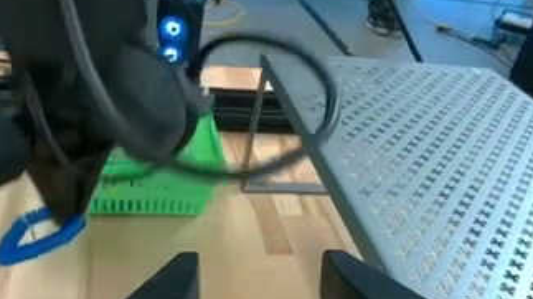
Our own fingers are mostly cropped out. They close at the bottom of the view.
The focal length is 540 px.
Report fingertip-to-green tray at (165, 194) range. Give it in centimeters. 34.5 cm
